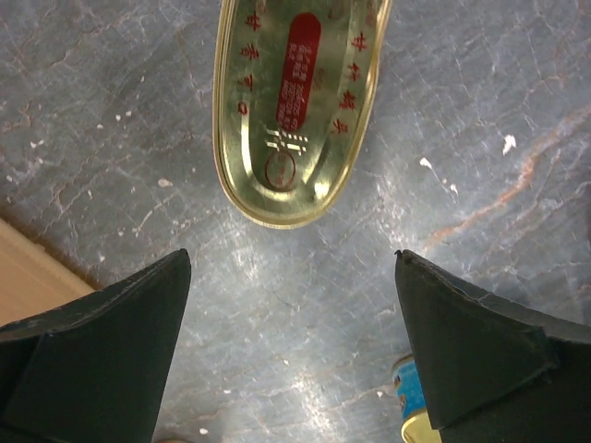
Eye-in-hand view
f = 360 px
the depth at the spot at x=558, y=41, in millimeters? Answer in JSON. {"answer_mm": 185}
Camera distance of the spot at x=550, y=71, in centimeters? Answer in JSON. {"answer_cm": 19.1}
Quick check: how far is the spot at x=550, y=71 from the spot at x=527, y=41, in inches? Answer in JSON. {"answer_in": 0.8}
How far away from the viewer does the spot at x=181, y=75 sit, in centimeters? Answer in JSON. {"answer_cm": 20.3}
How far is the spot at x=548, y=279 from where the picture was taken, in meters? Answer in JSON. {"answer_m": 0.237}
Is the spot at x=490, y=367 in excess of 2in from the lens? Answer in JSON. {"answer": true}
